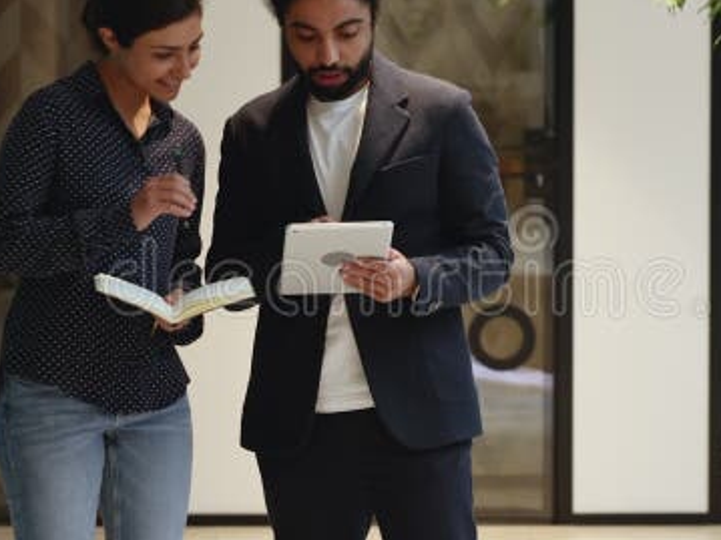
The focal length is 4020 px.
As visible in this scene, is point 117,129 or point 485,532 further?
point 485,532

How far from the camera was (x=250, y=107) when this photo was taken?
6.30m

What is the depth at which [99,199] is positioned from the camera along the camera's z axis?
6.36 metres

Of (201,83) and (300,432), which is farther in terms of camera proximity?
(201,83)

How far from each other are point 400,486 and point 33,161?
2.62 ft

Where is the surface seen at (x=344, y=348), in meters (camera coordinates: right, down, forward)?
(-0.02, 0.12, 6.09)

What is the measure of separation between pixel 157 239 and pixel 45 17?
24.9 feet

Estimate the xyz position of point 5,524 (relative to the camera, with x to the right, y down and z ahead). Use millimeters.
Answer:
(-1241, 890, 14049)

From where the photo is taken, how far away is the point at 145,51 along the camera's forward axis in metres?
6.30

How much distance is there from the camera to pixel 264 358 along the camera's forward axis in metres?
6.11

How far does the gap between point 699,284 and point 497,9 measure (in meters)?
1.21

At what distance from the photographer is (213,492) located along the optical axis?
14.2m

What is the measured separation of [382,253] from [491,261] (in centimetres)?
33

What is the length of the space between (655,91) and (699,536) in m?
1.58

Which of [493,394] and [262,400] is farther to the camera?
[493,394]

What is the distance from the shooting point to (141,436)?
20.9 ft

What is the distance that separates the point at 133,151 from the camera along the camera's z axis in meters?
6.48

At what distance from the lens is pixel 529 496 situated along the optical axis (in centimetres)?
1432

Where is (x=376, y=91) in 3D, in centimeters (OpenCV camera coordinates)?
(2, -27, 611)

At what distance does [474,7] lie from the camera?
14173 mm

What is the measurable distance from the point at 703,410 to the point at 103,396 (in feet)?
26.9
